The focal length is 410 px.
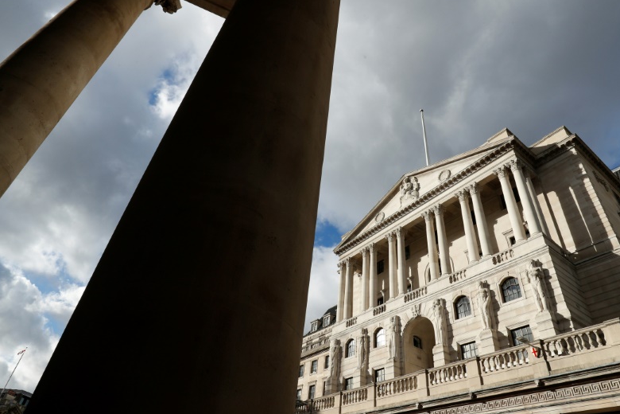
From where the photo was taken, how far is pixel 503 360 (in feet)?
62.2

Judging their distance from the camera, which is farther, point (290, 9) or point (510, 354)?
point (510, 354)

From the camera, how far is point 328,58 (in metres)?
3.98

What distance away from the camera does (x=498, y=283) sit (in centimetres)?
2696

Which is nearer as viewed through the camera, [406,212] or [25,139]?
[25,139]

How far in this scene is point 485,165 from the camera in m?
33.3

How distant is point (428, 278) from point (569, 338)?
1908 cm

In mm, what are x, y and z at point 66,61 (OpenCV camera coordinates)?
(-3978, -2376, 6898)

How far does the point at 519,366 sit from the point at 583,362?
277 cm

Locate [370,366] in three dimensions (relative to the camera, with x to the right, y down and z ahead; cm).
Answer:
(486, 1283, 3268)

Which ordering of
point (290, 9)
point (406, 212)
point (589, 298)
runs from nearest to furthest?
1. point (290, 9)
2. point (589, 298)
3. point (406, 212)

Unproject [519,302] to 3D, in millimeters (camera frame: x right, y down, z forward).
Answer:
(13216, 6043, 25105)

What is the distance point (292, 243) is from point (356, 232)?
140ft

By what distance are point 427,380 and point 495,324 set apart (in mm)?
7264

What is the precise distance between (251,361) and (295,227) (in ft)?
3.07

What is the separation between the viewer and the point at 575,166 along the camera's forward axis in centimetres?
2997

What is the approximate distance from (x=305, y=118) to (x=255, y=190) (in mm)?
936

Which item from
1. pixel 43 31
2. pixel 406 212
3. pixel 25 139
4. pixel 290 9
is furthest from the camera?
pixel 406 212

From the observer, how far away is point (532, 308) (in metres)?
24.2

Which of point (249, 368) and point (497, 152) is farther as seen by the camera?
point (497, 152)

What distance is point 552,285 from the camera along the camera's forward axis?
78.4 ft

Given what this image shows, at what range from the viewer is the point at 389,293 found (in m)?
38.8

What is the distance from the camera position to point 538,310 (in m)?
23.5
